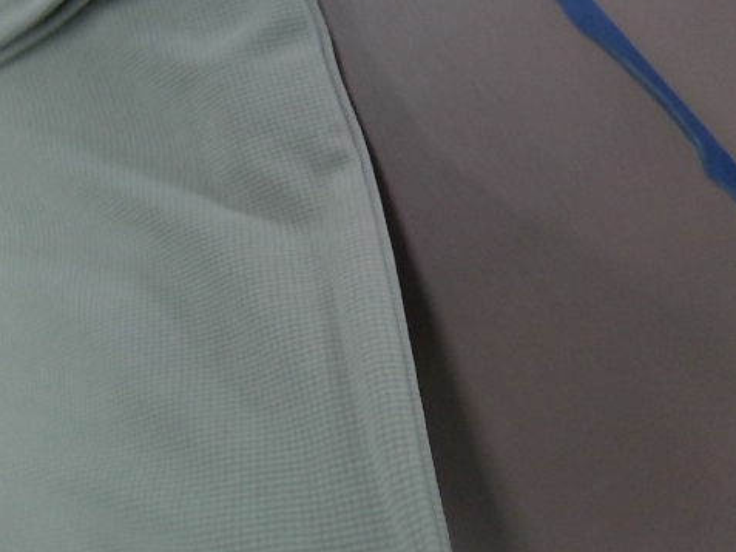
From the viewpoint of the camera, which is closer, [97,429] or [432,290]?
[432,290]

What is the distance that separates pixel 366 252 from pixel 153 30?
0.416 ft

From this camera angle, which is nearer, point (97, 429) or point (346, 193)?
point (346, 193)

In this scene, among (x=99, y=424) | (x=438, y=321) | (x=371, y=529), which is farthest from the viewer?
(x=99, y=424)

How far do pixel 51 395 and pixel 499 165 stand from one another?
0.190 m

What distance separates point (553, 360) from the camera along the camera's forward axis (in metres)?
0.236

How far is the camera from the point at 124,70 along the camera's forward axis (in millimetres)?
279

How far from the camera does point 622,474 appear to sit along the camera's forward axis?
0.230 metres

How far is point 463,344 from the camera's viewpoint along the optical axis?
0.799 feet

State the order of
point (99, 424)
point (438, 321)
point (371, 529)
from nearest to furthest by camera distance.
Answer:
point (371, 529)
point (438, 321)
point (99, 424)

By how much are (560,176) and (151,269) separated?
0.505 ft

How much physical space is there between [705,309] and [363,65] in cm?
14.2

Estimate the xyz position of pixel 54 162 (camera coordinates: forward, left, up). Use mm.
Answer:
(287, 125, 46)

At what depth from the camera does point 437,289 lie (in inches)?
9.70

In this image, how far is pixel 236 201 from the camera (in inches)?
10.35

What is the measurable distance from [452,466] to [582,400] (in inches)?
1.92

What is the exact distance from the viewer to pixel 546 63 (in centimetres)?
23.8

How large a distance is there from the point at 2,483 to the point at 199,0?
0.203 meters

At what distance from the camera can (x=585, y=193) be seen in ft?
0.767

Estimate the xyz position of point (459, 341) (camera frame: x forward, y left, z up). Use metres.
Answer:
(0.244, -0.031, -0.022)

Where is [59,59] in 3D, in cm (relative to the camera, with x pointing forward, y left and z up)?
(28.7, 12.4, 8.8)

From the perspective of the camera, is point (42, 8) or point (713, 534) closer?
point (713, 534)

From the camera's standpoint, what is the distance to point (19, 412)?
28.5cm
